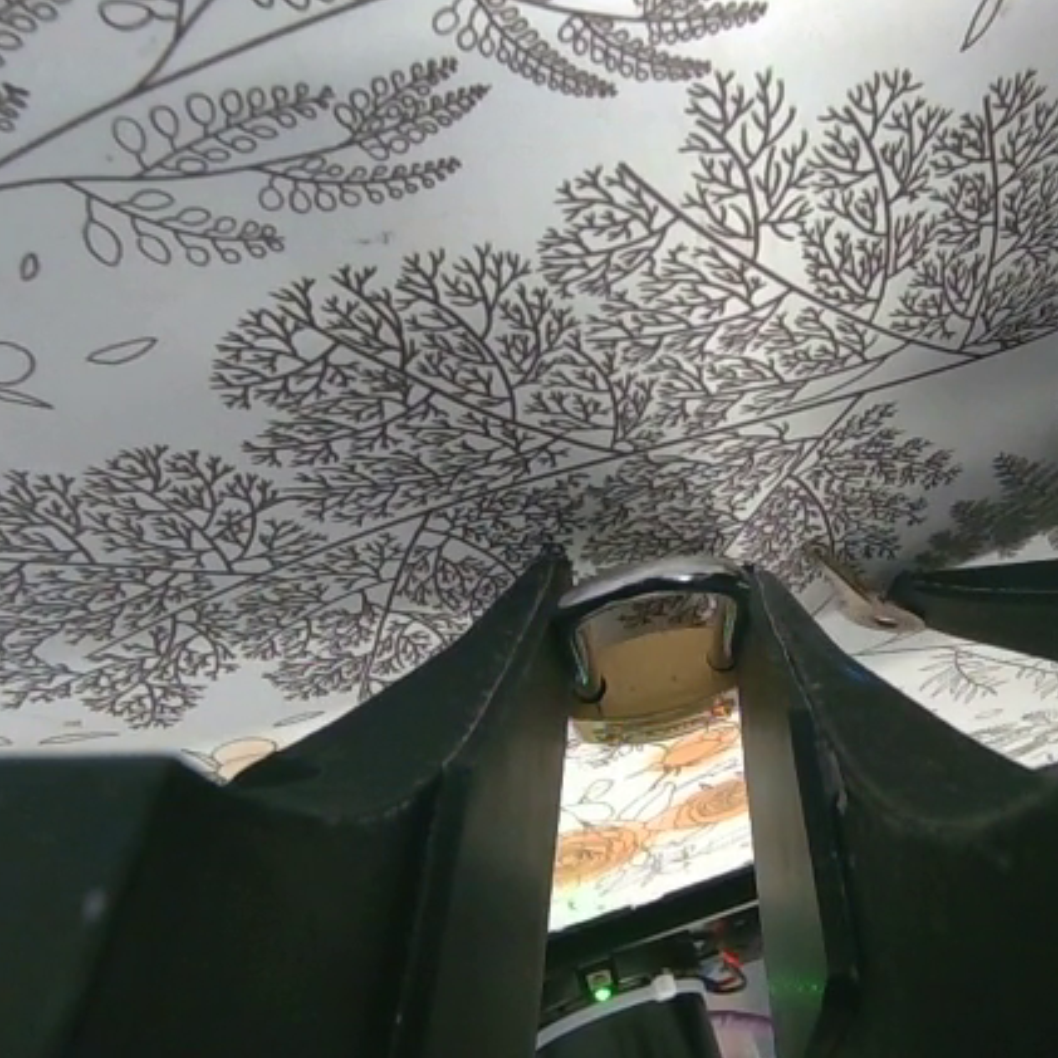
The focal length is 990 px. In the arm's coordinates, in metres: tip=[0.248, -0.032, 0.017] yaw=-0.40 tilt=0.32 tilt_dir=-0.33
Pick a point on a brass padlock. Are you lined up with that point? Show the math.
Brass padlock: at (654, 672)
Where the gripper would land: (654, 588)
Offset right in the image ~ -0.002 m
Offset up in the image ~ -0.017 m
Image right, in the arm's axes = (cos(yaw), sin(yaw)) = (cos(-0.40), sin(-0.40)) = (0.921, -0.389)
Image up, in the arm's axes = (-sin(yaw), cos(yaw)) = (0.389, 0.921)
Move = offset right * image right + offset up * image up = -0.002 * (0.921, -0.389) + (-0.017) * (0.389, 0.921) = (-0.008, -0.015) m
Goal = tip + move = (0.248, -0.032) + (-0.008, -0.015) = (0.240, -0.047) m
Distance to move = sqrt((-0.008)**2 + (-0.015)**2) = 0.017 m
Lined up (within 0.02 m)? 0.017 < 0.02, so yes
